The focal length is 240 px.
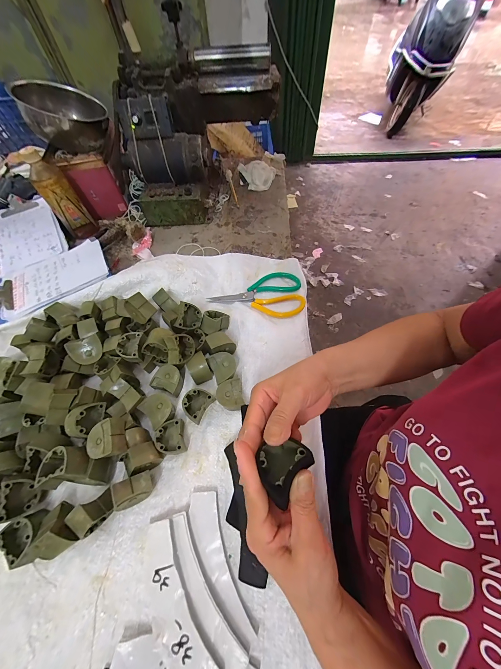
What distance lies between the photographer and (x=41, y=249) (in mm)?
554

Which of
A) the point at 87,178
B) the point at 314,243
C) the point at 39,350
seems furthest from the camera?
the point at 314,243

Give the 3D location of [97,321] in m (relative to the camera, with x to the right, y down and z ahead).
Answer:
(-0.276, -0.023, 0.427)

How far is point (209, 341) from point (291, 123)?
1869mm

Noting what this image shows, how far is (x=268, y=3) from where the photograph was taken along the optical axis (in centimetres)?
116.5

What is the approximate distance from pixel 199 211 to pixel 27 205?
431mm

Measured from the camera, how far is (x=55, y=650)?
0.255 m

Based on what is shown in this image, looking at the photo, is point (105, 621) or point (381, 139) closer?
point (105, 621)

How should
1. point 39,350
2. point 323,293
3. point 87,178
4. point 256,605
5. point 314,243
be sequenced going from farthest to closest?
point 314,243 → point 323,293 → point 87,178 → point 39,350 → point 256,605

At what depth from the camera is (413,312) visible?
1287mm

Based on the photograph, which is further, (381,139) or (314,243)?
(381,139)

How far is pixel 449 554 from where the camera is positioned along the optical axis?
15.2 cm

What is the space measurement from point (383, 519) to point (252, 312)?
34.5 centimetres

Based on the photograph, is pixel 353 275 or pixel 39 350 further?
pixel 353 275

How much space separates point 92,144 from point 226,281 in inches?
20.02

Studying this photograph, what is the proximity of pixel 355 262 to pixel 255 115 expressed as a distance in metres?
1.091

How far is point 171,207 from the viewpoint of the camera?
57.7 centimetres

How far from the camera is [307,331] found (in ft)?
1.471

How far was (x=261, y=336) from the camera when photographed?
437 millimetres

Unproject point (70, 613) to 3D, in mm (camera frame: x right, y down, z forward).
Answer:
(-204, 315, 269)

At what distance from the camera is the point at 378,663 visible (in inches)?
6.97

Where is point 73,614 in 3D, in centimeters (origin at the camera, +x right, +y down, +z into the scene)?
(-20.0, 31.6, 26.9)

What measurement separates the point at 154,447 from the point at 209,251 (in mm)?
423
